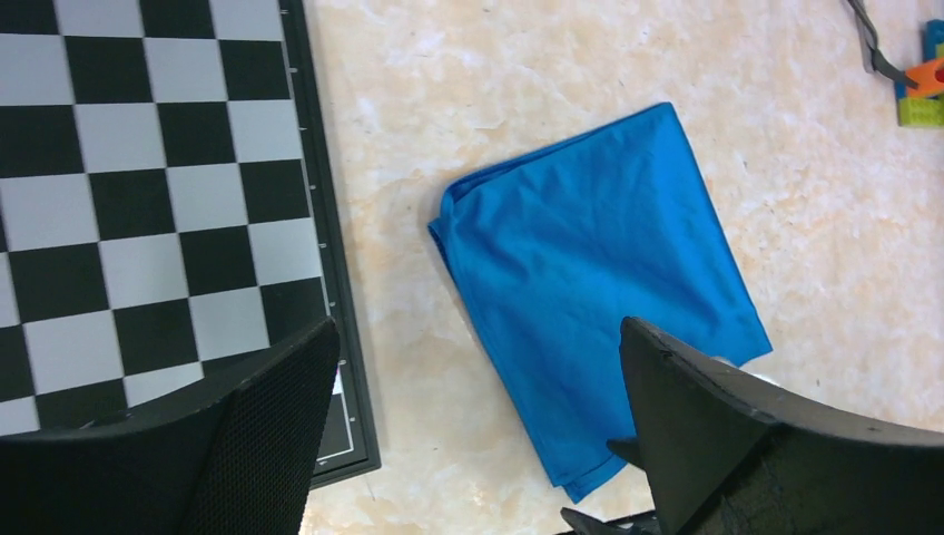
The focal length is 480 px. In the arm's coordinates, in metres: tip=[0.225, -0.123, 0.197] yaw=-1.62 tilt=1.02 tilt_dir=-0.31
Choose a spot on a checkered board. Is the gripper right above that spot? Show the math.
Checkered board: pixel (168, 208)
Going straight down, the gripper lands at: (371, 321)
Error right in the picture: about -0.115 m
Error up in the picture: about 0.060 m
Picture right, in the arm's axes = (cos(yaw), sin(yaw)) = (cos(-1.62), sin(-1.62)) = (-0.049, -0.999)
Picture up, in the arm's axes = (-sin(yaw), cos(yaw)) = (0.999, -0.049)
Move = error right * picture right + error up * picture up = -0.115 * (-0.049, -0.999) + 0.060 * (0.999, -0.049) = (0.066, 0.112) m
New position = tip + move = (0.225, -0.123) + (0.066, 0.112) = (0.291, -0.011) m
Length of the move = sqrt(0.066^2 + 0.112^2) = 0.130 m
Lined up (within 0.02 m)? 0.130 >= 0.02, so no
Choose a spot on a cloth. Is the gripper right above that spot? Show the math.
Cloth: pixel (578, 234)
Going straight down, the gripper lands at: (371, 321)
Error right in the picture: about 0.159 m
Error up in the picture: about 0.069 m
Picture right, in the arm's axes = (cos(yaw), sin(yaw)) = (cos(-1.62), sin(-1.62)) = (-0.049, -0.999)
Picture up, in the arm's axes = (-sin(yaw), cos(yaw)) = (0.999, -0.049)
Move = error right * picture right + error up * picture up = 0.159 * (-0.049, -0.999) + 0.069 * (0.999, -0.049) = (0.061, -0.162) m
New position = tip + move = (0.225, -0.123) + (0.061, -0.162) = (0.286, -0.285) m
Length of the move = sqrt(0.061^2 + (-0.162)^2) = 0.173 m
Lined up (within 0.02 m)? 0.173 >= 0.02, so no
